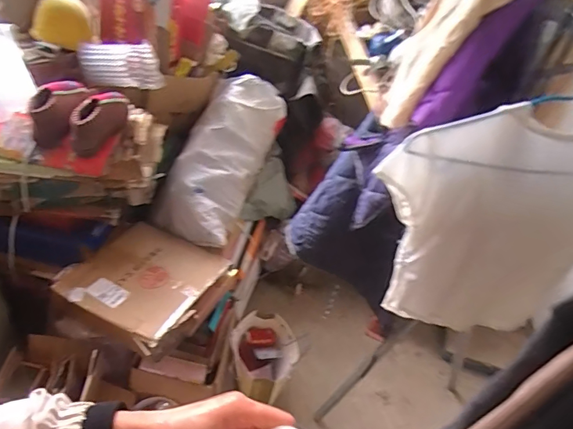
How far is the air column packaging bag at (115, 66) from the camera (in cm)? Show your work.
Edge pixels: (81, 67), (159, 66)
Physical size ≈ 28.1 cm
Size in the image = √((159 − 81)² + (67 − 66)²) = 78 px
Focal length ≈ 440 px
Depth = focal length × physical size ÷ size in the image = 440 × 28.1 ÷ 78 = 158.5 cm
